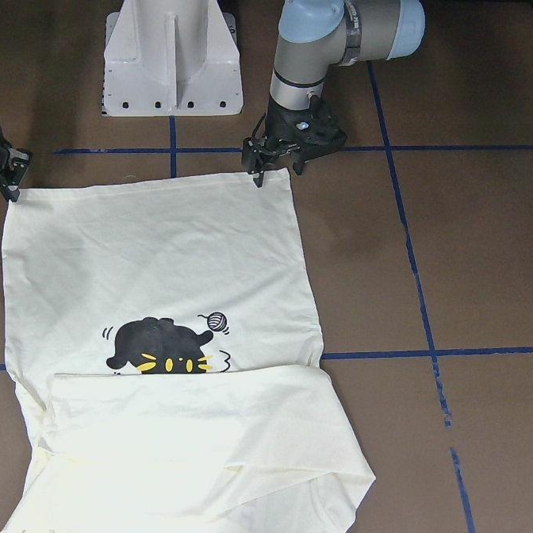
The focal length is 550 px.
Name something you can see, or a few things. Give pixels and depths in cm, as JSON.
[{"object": "cream long sleeve cat shirt", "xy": [182, 410], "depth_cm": 79.8}]
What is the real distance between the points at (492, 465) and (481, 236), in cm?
39.0
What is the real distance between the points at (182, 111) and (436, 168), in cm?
48.5
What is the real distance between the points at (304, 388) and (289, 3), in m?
0.52
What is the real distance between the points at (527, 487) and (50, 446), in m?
0.68
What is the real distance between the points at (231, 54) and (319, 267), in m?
0.47
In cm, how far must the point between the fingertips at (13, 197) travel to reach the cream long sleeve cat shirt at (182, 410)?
42.6
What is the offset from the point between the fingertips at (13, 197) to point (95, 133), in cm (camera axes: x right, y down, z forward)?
9.9, -14.2, 14.1
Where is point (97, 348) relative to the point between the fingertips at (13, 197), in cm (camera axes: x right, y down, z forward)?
14.0, 23.5, -3.7
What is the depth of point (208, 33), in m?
1.00
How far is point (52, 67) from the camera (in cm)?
107.0
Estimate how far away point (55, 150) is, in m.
0.99
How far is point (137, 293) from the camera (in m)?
0.87
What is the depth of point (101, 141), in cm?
100.5
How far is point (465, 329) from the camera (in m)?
0.88
